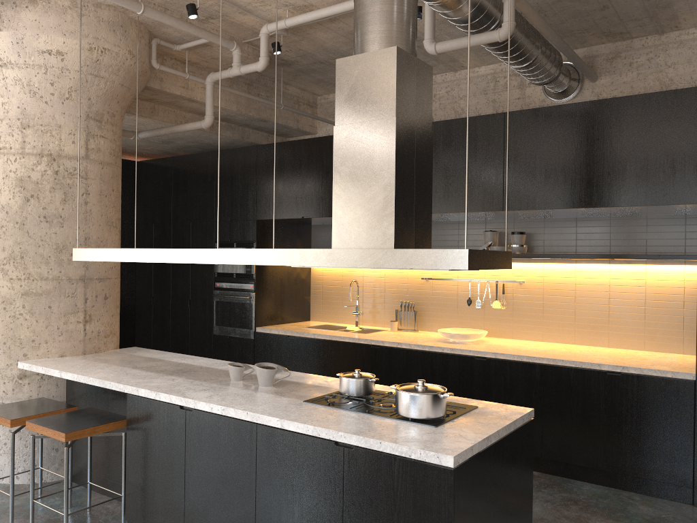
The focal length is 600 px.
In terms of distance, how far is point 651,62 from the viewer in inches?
214

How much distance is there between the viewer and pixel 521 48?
15.0 ft

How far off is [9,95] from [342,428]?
3691 mm

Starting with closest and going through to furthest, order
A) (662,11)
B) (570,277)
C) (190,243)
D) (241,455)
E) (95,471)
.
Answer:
(241,455)
(95,471)
(662,11)
(570,277)
(190,243)

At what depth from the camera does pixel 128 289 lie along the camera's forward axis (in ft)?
26.4

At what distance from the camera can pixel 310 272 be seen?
25.2 feet

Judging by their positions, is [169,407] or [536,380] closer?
[169,407]

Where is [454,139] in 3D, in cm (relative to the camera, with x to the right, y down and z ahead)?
(95, -110, 544)

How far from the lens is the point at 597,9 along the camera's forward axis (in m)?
4.89

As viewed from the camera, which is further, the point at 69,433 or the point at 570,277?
the point at 570,277

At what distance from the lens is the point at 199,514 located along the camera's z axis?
3304 mm

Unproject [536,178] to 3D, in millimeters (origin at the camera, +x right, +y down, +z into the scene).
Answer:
(1561, -691, 5006)

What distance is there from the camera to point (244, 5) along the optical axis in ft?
16.2

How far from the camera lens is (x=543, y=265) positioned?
5.98 meters

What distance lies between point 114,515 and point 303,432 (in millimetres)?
1999

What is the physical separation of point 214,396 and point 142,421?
0.53m

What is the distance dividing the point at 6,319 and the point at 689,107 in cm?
530

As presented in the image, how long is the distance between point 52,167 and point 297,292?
136 inches

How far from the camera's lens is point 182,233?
7.58 meters

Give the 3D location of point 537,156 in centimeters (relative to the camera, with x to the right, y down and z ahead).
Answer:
(157, -87, 501)

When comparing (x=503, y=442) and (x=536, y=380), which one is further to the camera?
(x=536, y=380)

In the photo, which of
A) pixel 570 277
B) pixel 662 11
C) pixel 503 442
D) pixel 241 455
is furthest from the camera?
pixel 570 277

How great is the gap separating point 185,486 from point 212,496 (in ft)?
0.73
